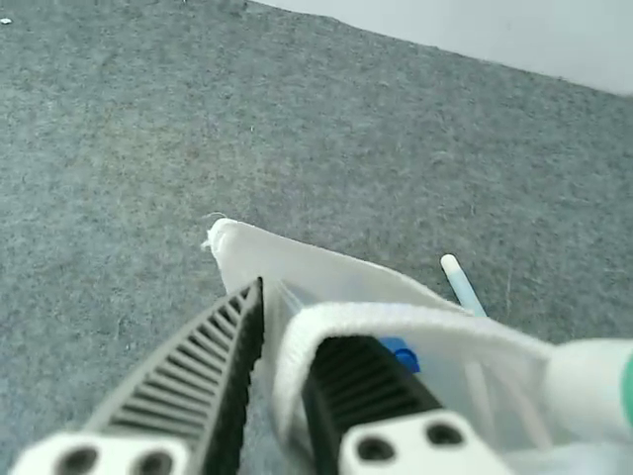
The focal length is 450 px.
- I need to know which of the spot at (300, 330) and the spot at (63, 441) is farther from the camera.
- I'd go with the spot at (300, 330).
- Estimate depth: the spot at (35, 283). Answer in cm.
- The camera is 32.6 cm from the spot at (35, 283).
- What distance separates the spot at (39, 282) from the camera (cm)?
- 32.7 cm from the camera.
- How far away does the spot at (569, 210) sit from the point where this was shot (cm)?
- Around 41.7 cm.
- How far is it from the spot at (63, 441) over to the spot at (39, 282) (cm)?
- Approximately 29.9 cm.
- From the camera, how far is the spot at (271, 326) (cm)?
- 13.5 cm or so.
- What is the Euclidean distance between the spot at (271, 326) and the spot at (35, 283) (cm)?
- Roughly 26.9 cm in a straight line.
